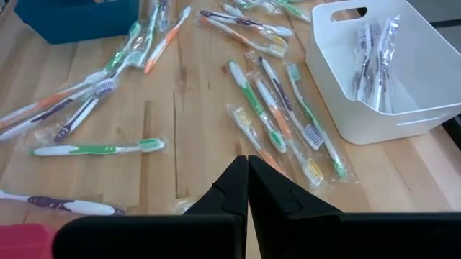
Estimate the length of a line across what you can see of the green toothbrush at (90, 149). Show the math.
Actual size: about 18.2 cm
Edge pixels: (31, 154), (164, 144)
Apparent size = sqrt((164 - 31)^2 + (154 - 144)^2) = 133 px
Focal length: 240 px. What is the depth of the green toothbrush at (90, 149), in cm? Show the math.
Distance from the camera = focal length * actual size / apparent size = 240 * 18.2 / 133 = 32.8 cm
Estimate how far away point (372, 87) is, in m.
0.303
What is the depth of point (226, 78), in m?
0.370
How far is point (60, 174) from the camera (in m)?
0.295
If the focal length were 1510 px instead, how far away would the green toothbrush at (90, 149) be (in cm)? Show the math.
Distance from the camera = focal length * actual size / apparent size = 1510 * 18.2 / 133 = 206.6 cm
